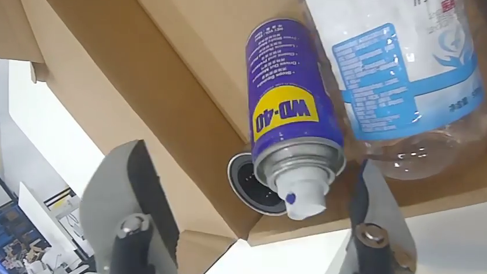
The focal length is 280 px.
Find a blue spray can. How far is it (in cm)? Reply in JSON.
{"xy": [295, 132], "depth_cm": 12.6}
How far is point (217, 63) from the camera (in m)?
0.232
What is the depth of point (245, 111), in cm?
24.5
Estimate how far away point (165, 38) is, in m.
0.247
